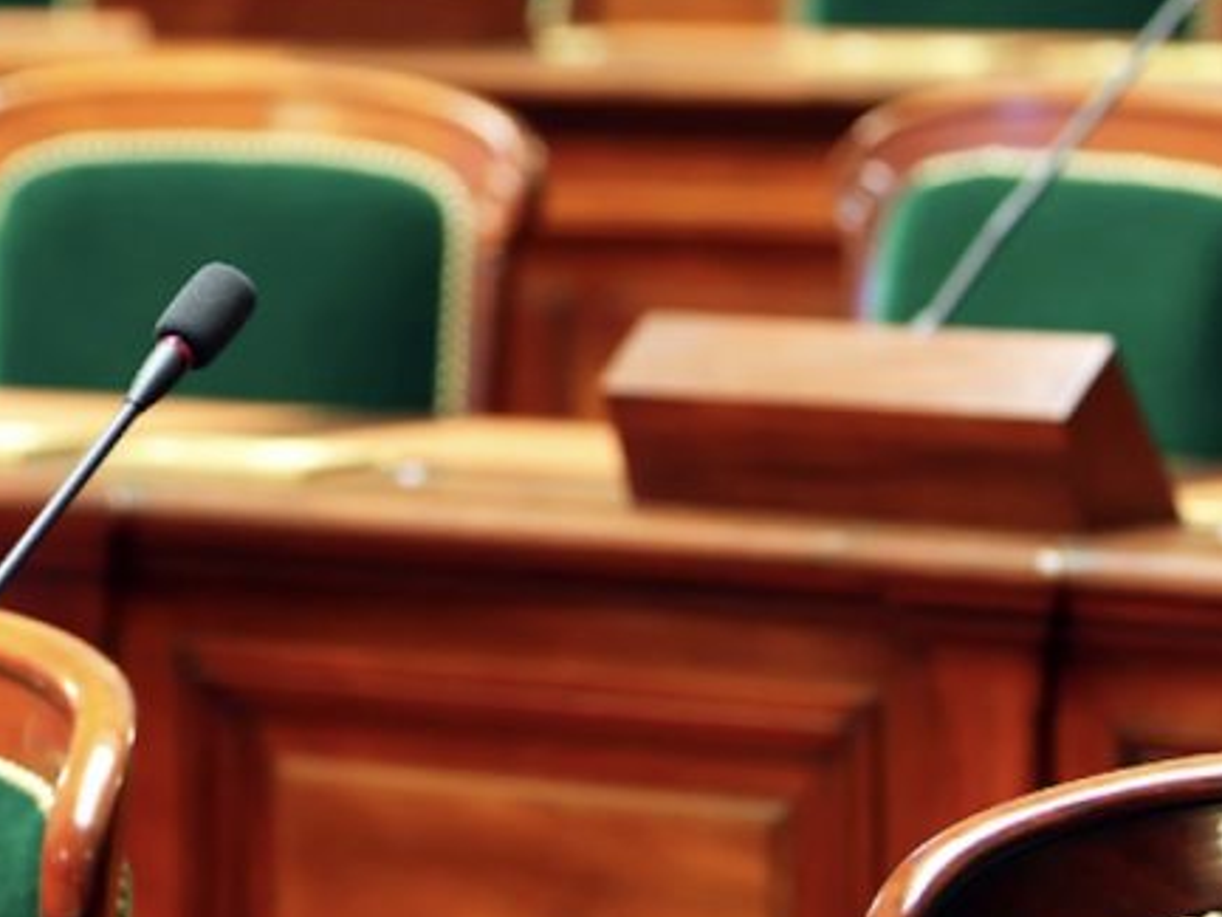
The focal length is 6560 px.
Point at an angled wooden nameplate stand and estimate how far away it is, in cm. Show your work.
Position in the image: (884, 421)
Edge pixels: (608, 399), (1155, 450)
Size in pixels = sqrt((1155 - 608)^2 + (450 - 399)^2) = 549 px
True size ≈ 35.2 cm
Depth = focal length * true size / size in pixels = 6560 * 35.2 / 549 = 420.6 cm
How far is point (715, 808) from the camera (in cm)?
413.6
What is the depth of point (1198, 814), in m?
3.048
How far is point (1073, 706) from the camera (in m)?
4.062
